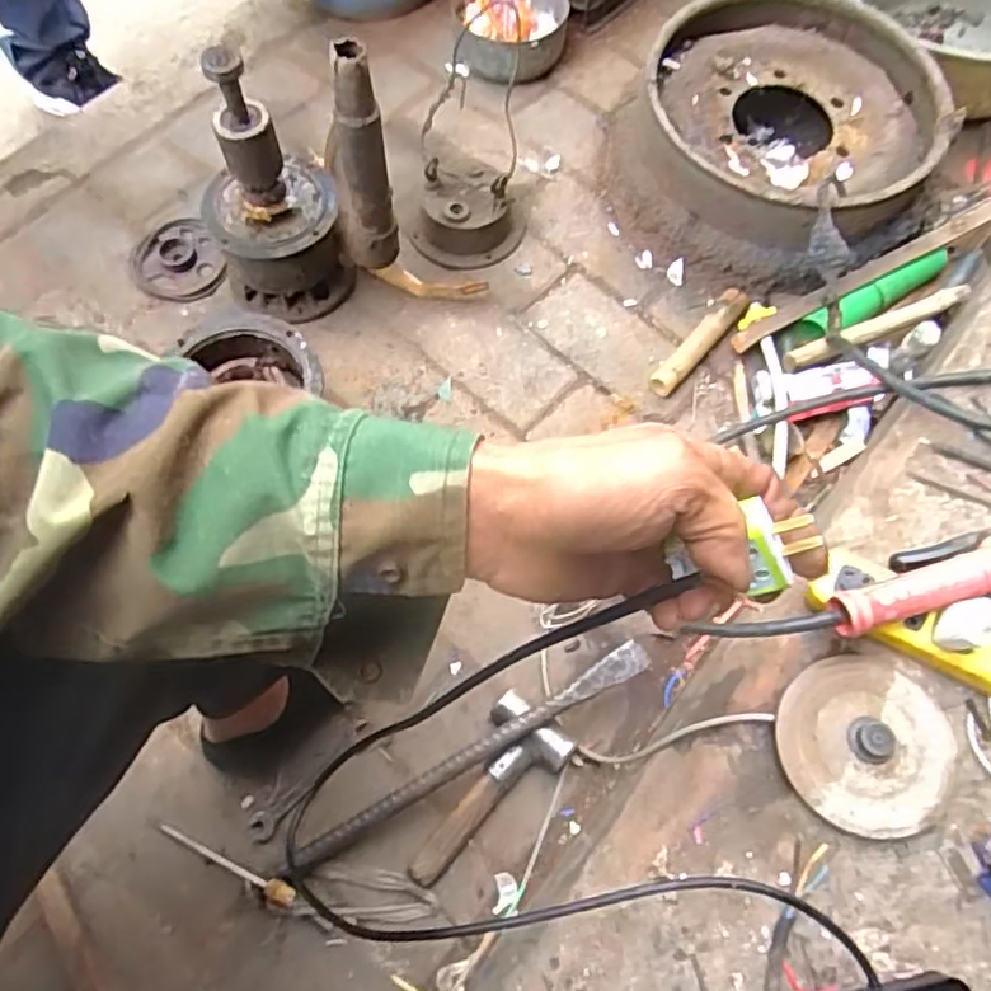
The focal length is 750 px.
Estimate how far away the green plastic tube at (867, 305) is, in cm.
97.6
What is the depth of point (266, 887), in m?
0.73
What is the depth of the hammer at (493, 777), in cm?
75.7
